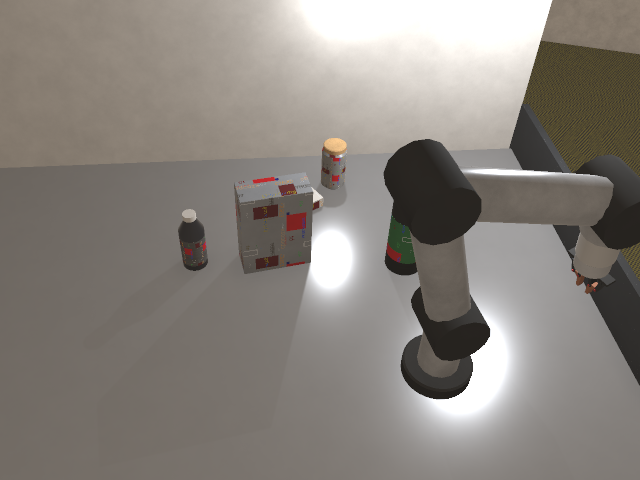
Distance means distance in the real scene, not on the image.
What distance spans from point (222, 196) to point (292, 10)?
0.50 meters

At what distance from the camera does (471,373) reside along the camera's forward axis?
4.241ft

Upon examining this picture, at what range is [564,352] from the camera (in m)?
1.38

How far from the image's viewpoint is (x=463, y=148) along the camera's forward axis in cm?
195.3

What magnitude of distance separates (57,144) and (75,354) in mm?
710

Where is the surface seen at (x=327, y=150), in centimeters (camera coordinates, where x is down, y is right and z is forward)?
(-22.9, 1.9, 165.9)

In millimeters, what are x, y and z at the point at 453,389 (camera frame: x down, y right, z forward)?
(292, 260, 1265)

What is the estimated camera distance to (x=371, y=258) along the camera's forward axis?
1.56 meters

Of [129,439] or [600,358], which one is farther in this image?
[600,358]

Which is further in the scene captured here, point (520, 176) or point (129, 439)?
point (129, 439)

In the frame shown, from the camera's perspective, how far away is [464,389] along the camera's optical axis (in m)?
1.29

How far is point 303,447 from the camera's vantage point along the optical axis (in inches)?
47.28

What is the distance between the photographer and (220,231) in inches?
63.41

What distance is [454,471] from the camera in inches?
46.35

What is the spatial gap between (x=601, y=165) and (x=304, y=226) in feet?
2.09

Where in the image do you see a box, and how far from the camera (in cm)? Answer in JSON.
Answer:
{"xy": [274, 222], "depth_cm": 142.2}

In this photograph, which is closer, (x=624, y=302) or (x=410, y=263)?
(x=624, y=302)

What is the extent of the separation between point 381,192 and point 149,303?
67.8 cm
